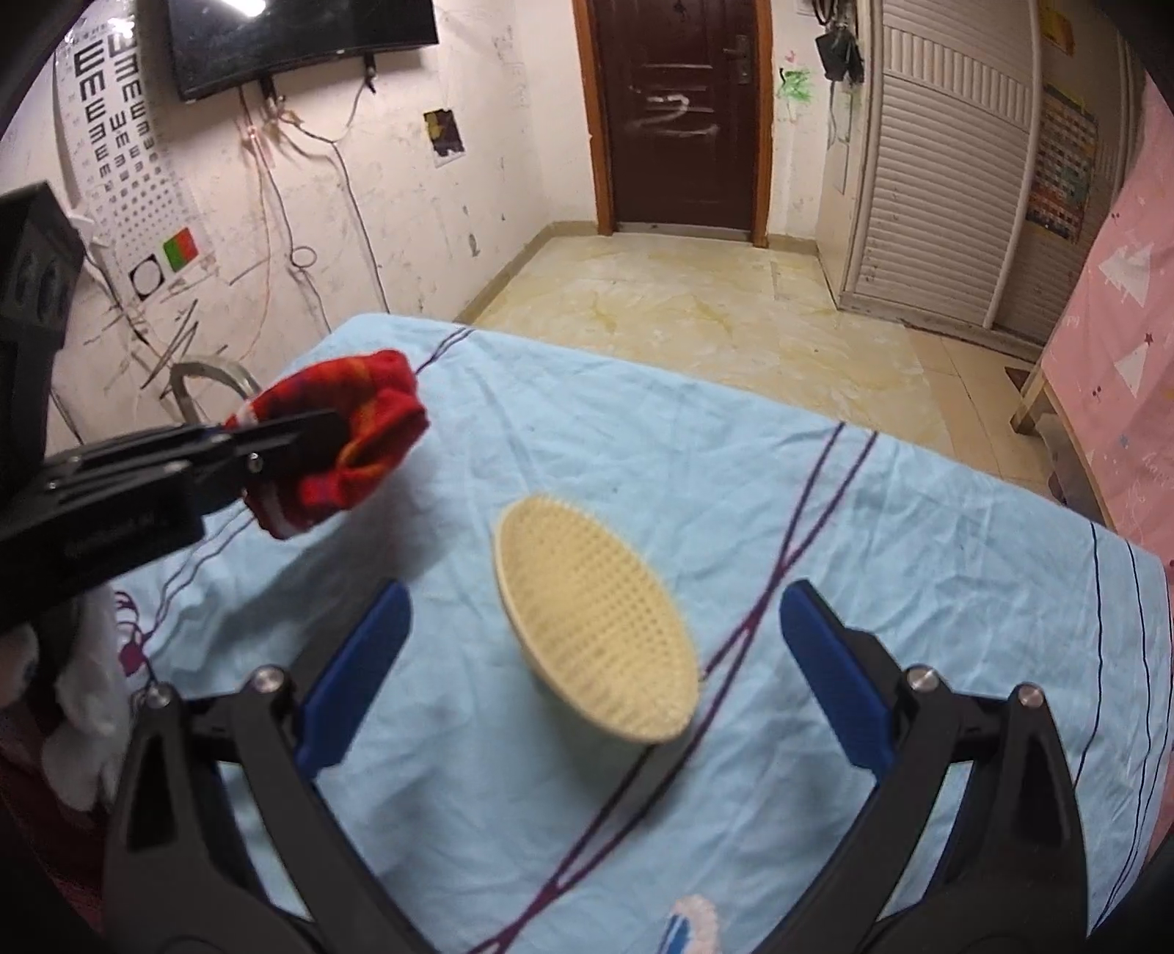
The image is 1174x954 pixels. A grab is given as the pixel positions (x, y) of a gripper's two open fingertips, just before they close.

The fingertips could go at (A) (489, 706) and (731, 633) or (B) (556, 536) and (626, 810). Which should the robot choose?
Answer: A

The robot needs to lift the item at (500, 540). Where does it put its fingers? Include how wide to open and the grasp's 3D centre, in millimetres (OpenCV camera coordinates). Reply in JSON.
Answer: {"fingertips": [[586, 495], [630, 772]], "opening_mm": 87, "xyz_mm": [3, 43, 120]}

